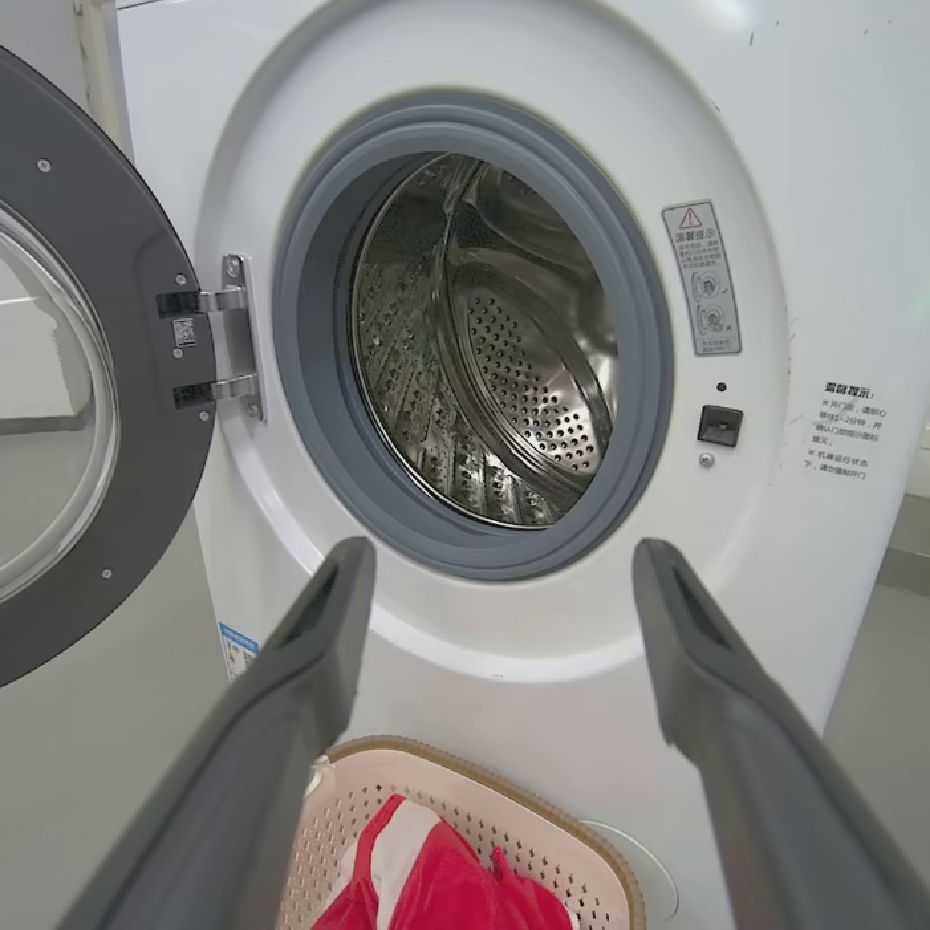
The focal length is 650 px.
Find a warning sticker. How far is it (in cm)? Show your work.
Location: (691, 222)
Edge pixels: (686, 204), (723, 353)
Size in the image = sqrt((723 - 686)^2 + (353 - 204)^2) = 154 px
Actual size: about 8.1 cm
Distance = focal length * actual size / size in the image = 650 * 8.1 / 154 = 34.2 cm
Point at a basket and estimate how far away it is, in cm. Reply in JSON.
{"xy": [373, 768], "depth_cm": 58.6}
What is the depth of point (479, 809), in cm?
55.8
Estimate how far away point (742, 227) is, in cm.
32.7
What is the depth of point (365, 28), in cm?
40.1
